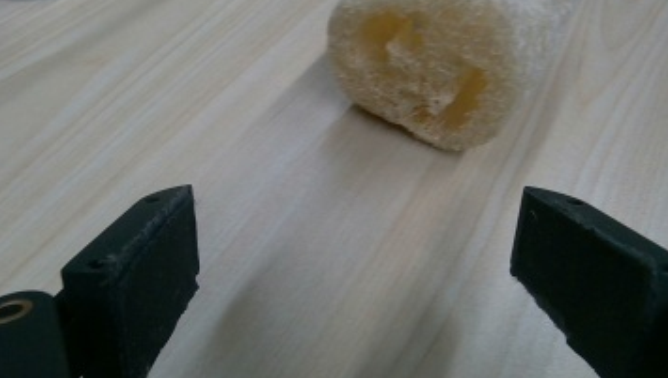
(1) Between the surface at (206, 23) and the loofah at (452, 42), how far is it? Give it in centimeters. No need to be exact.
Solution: Straight line: 12 cm.
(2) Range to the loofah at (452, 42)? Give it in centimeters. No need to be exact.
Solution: Approximately 11 cm.
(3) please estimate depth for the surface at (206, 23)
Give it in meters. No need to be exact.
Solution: The camera is 0.18 m from the surface at (206, 23).
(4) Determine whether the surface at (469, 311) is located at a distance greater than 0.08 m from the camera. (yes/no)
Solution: Yes.
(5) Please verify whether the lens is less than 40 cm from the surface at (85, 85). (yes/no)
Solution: Yes.
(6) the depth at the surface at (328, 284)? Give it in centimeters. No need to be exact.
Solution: Close to 12 cm.
